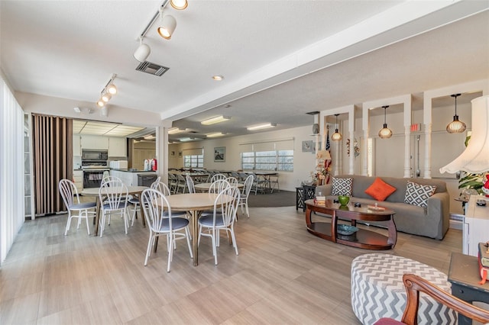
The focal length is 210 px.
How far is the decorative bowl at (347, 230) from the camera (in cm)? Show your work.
Edges: (337, 229), (358, 230)
Real span ≈ 35.1 cm
Span in pixels = sqrt((358 - 337)^2 + (230 - 229)^2) = 21 px
Depth = focal length * real span / span in pixels = 210 * 35.1 / 21 = 351.0 cm
